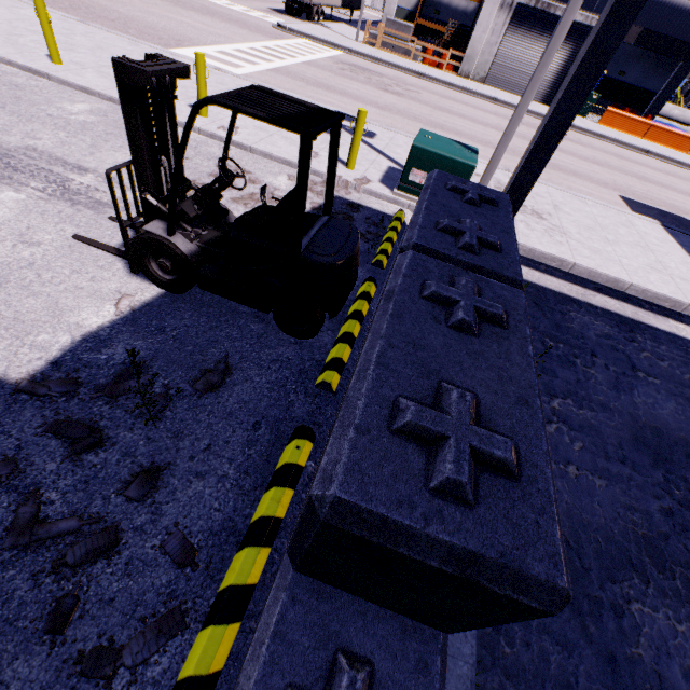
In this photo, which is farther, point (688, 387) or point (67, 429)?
point (688, 387)

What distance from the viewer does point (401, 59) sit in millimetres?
24328

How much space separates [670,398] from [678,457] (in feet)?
4.18

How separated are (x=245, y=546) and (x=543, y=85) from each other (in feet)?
109

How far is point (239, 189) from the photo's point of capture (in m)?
3.66

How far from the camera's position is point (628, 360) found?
21.1 ft

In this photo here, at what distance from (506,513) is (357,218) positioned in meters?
6.32

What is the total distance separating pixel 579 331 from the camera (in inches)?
263

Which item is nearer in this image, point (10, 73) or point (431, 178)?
point (431, 178)

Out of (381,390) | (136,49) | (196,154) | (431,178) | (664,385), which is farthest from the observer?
(136,49)

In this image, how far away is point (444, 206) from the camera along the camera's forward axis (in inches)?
127

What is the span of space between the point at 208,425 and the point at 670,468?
20.9 feet

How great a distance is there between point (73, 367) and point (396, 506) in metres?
3.53

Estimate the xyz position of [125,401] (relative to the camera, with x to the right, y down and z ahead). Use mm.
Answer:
(-2051, 529, 3225)

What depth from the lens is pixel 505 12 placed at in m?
22.5

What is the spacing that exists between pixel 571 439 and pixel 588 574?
5.73 feet

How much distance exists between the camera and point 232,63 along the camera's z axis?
13617 mm

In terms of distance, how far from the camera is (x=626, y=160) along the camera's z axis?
18.8 metres

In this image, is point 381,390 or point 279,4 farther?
point 279,4

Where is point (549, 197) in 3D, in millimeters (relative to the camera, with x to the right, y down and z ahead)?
(5950, -4286, 10047)

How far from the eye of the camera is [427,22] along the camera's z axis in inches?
1111

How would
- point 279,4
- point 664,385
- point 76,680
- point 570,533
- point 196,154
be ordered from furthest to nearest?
point 279,4, point 196,154, point 664,385, point 570,533, point 76,680

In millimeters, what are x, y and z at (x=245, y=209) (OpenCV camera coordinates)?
(-1749, -2373, 6051)
